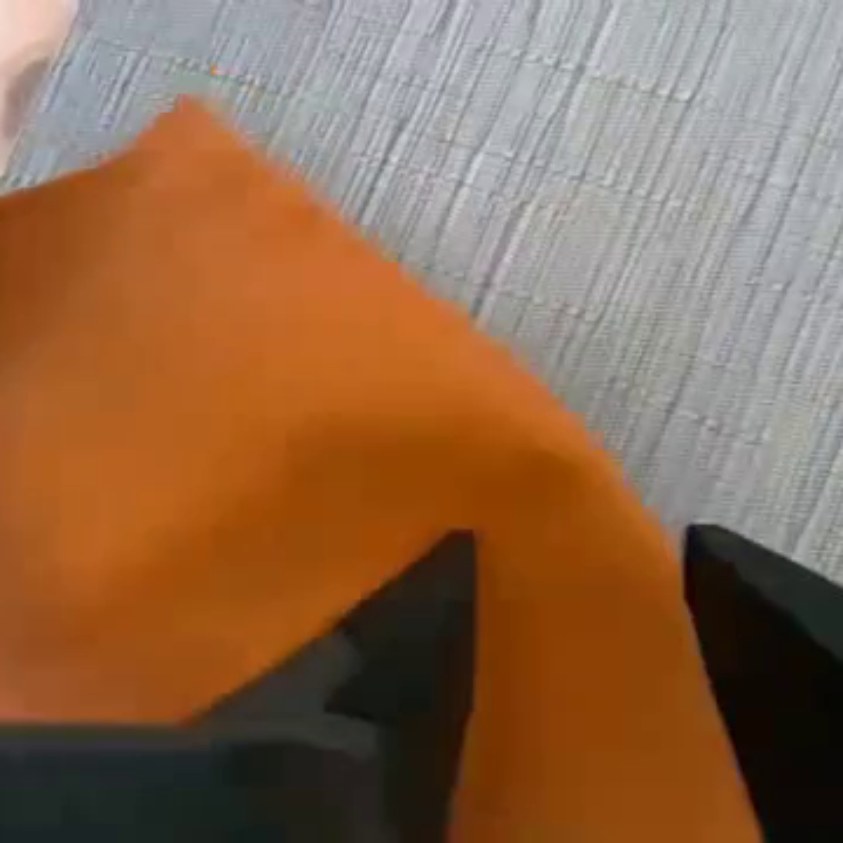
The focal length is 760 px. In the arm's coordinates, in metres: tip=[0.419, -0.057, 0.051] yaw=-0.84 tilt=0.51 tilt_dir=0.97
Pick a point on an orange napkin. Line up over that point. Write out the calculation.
Orange napkin: at (207, 422)
Where the gripper would land: (595, 556)
Gap right in the picture: about -0.077 m
Gap up in the picture: about 0.027 m
Picture right, in the arm's axes = (cos(yaw), sin(yaw)) = (cos(-0.84), sin(-0.84)) = (0.667, -0.745)
Picture up, in the arm's axes = (-sin(yaw), cos(yaw)) = (0.745, 0.667)
Move = gap right * picture right + gap up * picture up = -0.077 * (0.667, -0.745) + 0.027 * (0.745, 0.667) = (-0.031, 0.075) m
Goal = tip + move = (0.419, -0.057) + (-0.031, 0.075) = (0.388, 0.018) m
Length of the move = sqrt((-0.031)^2 + 0.075^2) = 0.081 m
Lined up before moving (within 0.02 m)? 0.081 >= 0.02, so no
